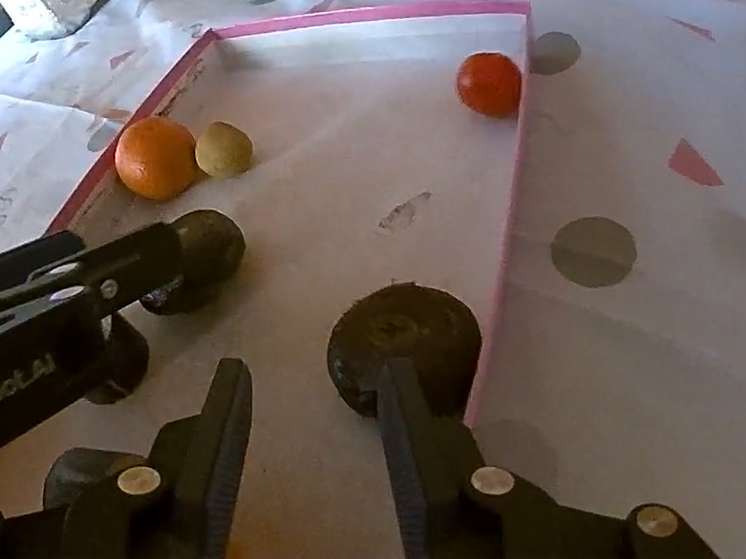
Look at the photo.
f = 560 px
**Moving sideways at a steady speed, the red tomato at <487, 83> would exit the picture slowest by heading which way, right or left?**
left

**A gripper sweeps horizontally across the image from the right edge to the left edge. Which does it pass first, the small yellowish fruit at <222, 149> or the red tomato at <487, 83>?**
the red tomato

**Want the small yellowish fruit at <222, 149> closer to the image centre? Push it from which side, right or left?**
left

